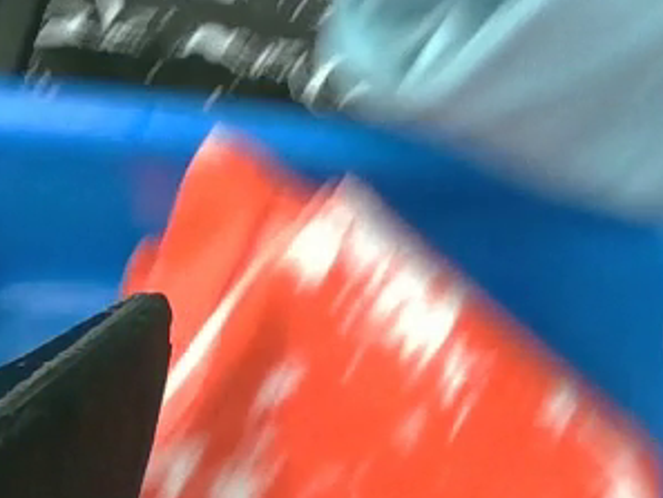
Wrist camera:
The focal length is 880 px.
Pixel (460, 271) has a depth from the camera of 39 cm.
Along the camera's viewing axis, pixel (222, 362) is 26 cm out.
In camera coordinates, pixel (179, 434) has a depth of 26 cm.
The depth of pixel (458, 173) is 31 cm.
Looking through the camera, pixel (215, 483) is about 27 cm away.
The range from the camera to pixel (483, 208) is 34 cm.
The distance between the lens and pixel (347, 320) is 27 cm.
